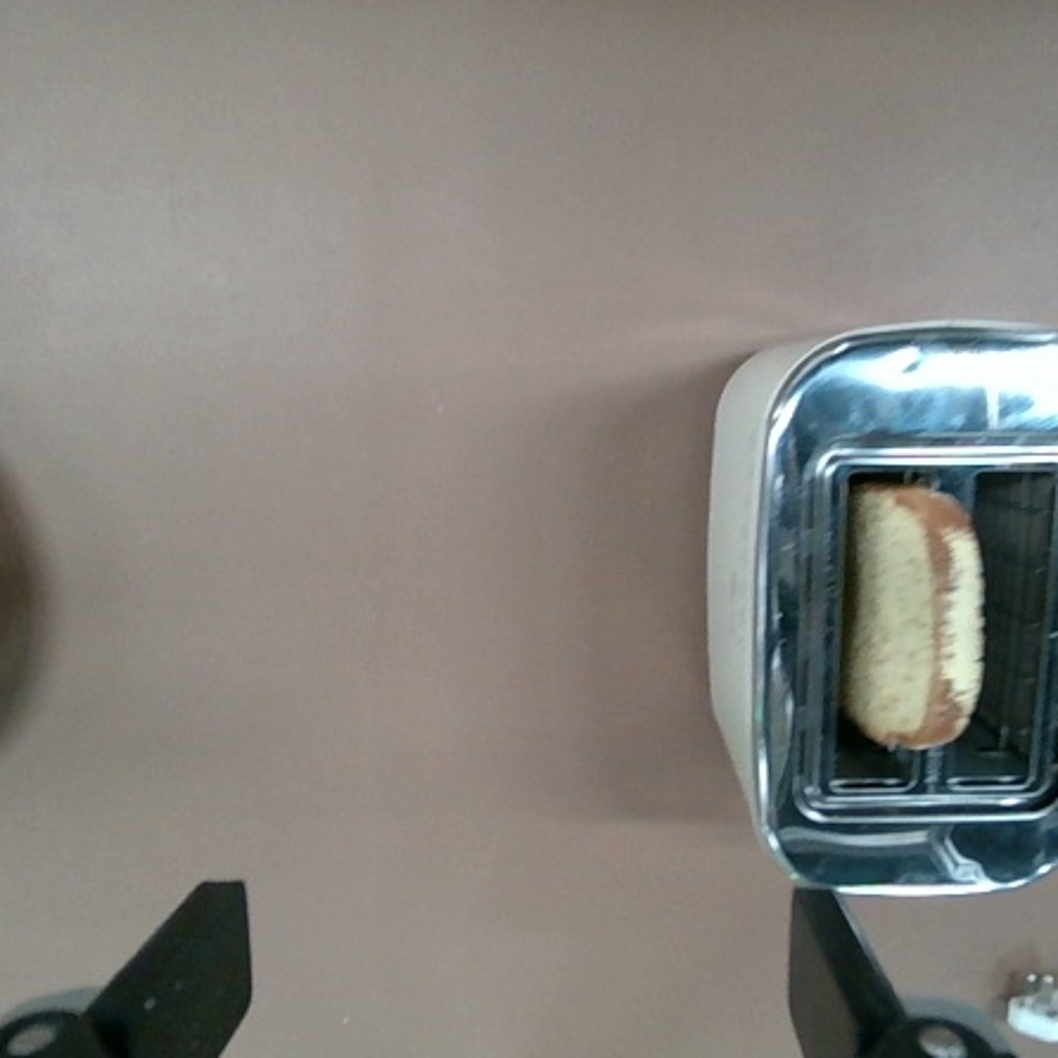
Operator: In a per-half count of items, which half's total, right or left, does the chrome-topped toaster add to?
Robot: right
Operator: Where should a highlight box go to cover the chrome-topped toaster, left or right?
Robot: right
